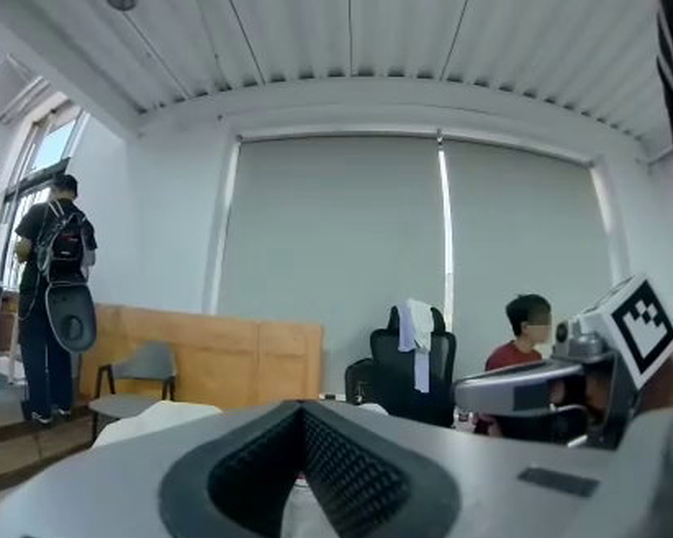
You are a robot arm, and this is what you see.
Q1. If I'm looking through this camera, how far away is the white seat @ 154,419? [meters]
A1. 0.840 meters

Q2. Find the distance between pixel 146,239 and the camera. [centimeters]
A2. 163.6 centimeters

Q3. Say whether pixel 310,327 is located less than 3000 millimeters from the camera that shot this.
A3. yep

